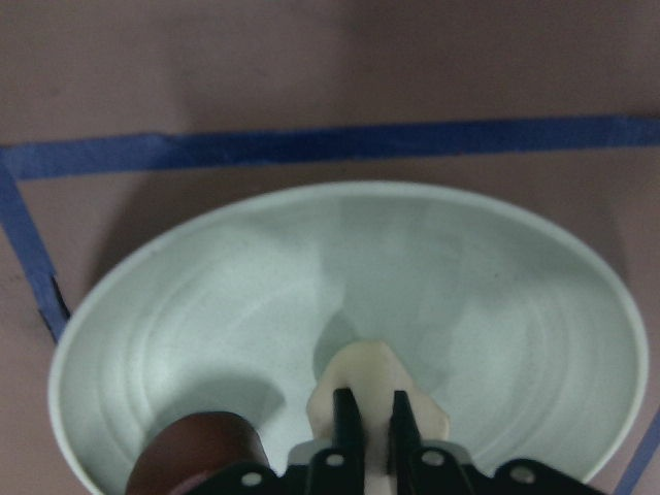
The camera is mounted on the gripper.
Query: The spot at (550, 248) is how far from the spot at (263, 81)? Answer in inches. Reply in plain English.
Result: Around 3.5 in.
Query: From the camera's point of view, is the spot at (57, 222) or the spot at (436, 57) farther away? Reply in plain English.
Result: The spot at (57, 222) is the more distant one.
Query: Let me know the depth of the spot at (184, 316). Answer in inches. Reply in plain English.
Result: Roughly 6.3 in.
